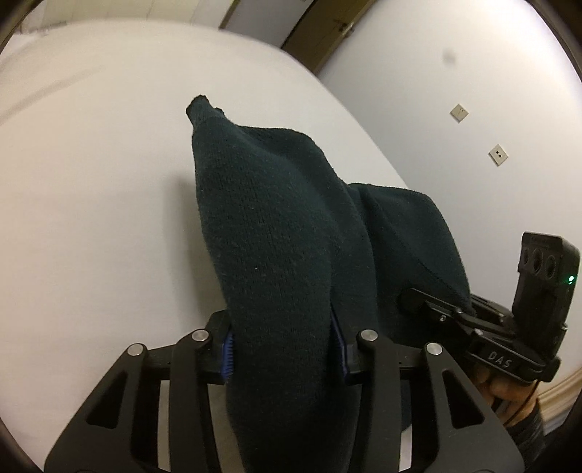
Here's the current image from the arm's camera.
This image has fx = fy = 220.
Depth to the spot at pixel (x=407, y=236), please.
169 millimeters
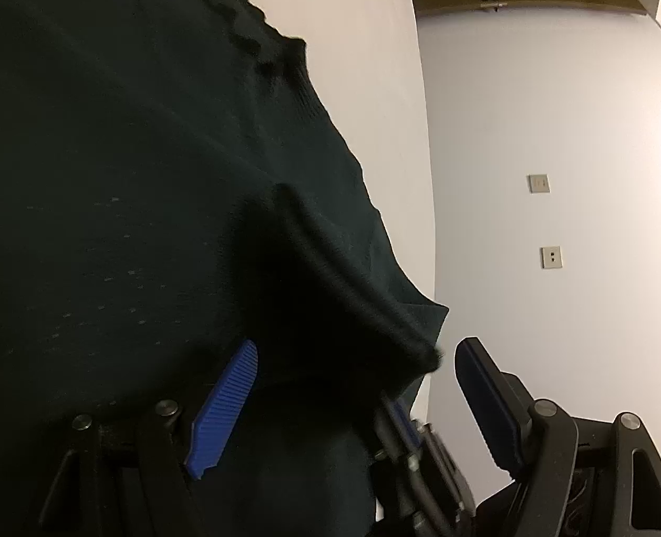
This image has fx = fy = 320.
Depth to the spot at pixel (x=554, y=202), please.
1378 millimeters
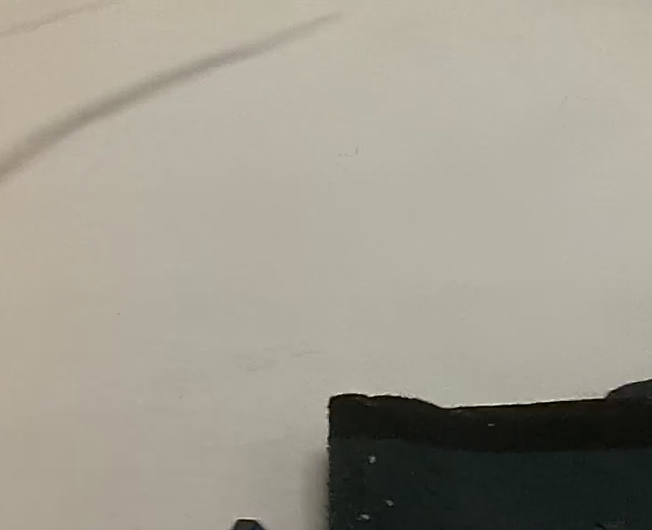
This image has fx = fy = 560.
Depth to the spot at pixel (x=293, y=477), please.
123 millimeters
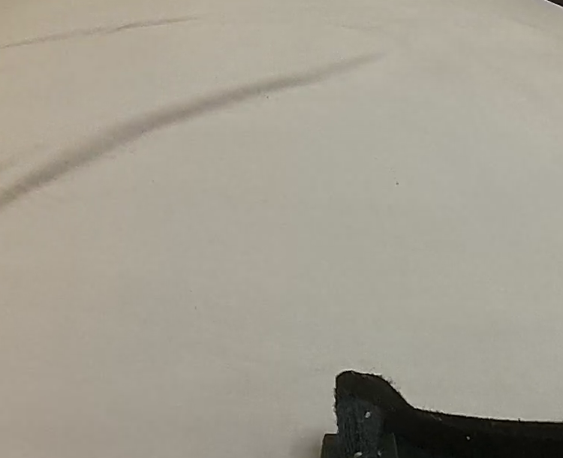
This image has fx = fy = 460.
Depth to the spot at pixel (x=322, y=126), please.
251 millimeters
